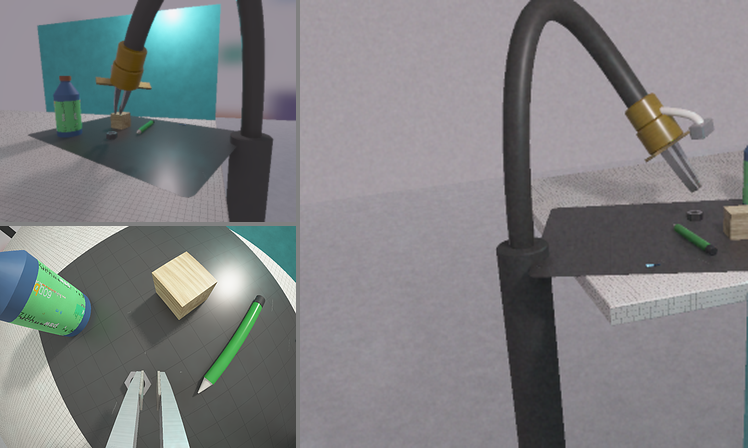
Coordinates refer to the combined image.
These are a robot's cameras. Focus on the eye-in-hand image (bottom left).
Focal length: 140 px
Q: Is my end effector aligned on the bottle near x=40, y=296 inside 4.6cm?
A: No.
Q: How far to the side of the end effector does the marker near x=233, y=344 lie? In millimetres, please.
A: Right 91mm.
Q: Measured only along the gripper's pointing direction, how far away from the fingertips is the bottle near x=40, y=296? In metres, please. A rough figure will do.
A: 0.02m.
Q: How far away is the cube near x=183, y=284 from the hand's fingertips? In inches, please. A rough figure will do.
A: 3in.
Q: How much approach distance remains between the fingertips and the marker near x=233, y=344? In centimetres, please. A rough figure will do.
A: 5cm.
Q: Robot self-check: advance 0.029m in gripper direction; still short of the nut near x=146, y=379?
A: Yes.
